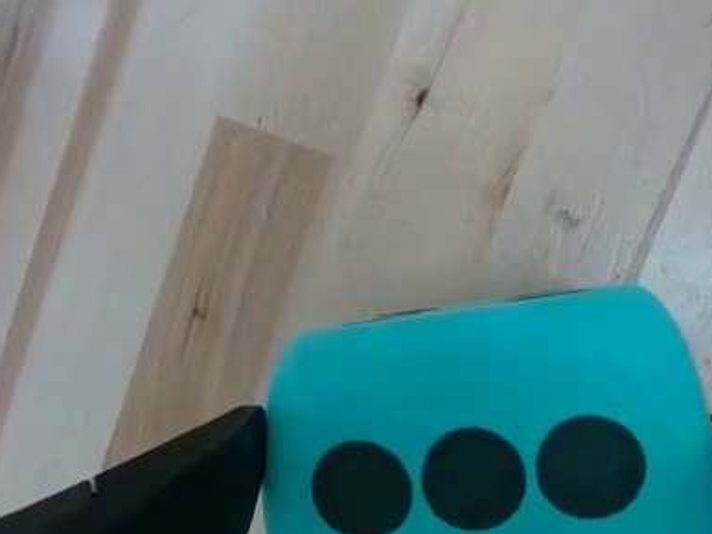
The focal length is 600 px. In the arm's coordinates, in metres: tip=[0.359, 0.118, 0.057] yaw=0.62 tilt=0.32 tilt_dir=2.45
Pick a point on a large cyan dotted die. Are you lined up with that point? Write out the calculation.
Large cyan dotted die: pixel (493, 496)
Going straight down, the gripper lands at: (488, 434)
Offset right in the image ≈ 0.001 m
Offset up in the image ≈ -0.008 m
Image right, in the arm's axes = (cos(yaw), sin(yaw)) = (cos(0.62), sin(0.62)) = (0.814, 0.581)
Image up, in the arm's axes = (-sin(yaw), cos(yaw)) = (-0.581, 0.814)
Move = offset right × image right + offset up × image up = 0.001 × (0.814, 0.581) + (-0.008) × (-0.581, 0.814) = (0.005, -0.006) m
New position = tip + move = (0.359, 0.118) + (0.005, -0.006) = (0.364, 0.112) m
Distance to move = √(0.005² + (-0.006)²) = 0.008 m
Lined up (within 0.02 m)? 0.008 < 0.02, so yes
